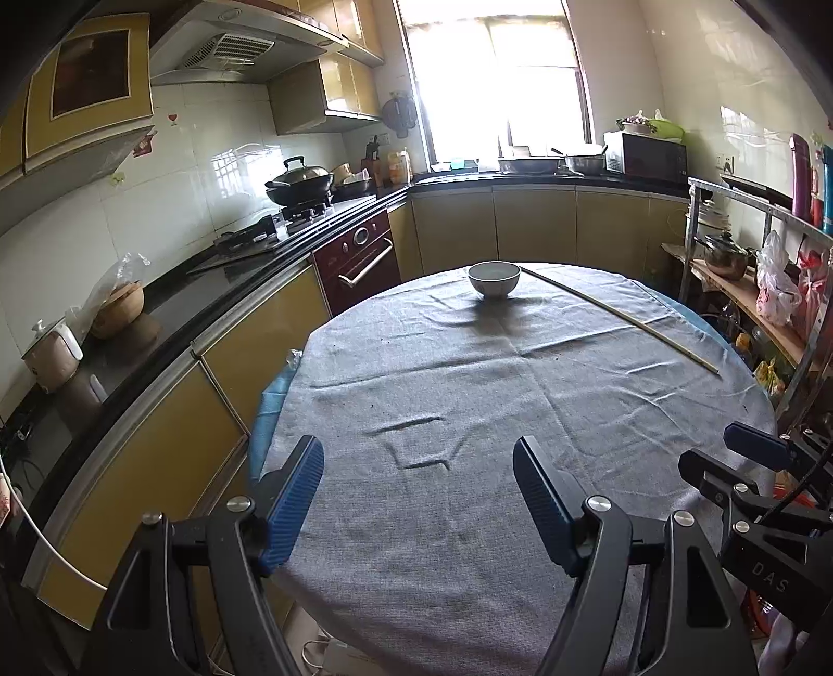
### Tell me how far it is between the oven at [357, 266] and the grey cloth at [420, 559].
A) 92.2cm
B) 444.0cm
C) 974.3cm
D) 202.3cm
A) 92.2cm

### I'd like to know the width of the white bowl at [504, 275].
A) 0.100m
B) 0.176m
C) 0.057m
A) 0.100m

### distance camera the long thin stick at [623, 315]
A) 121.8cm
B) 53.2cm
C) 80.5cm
B) 53.2cm

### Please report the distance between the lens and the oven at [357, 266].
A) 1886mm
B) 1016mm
B) 1016mm

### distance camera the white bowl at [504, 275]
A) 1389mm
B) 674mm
B) 674mm

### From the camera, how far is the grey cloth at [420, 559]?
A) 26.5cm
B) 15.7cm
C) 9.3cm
A) 26.5cm

